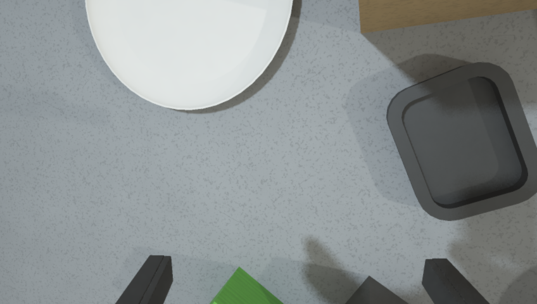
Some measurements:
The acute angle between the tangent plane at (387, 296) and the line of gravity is 0 degrees.
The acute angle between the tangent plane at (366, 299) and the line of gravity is 0 degrees.
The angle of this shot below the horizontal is 72 degrees.
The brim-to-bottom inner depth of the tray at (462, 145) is 0.9 centimeters.
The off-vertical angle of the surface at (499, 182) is 90 degrees.
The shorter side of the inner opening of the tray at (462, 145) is 5.4 centimeters.
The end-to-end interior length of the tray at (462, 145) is 7.2 centimeters.
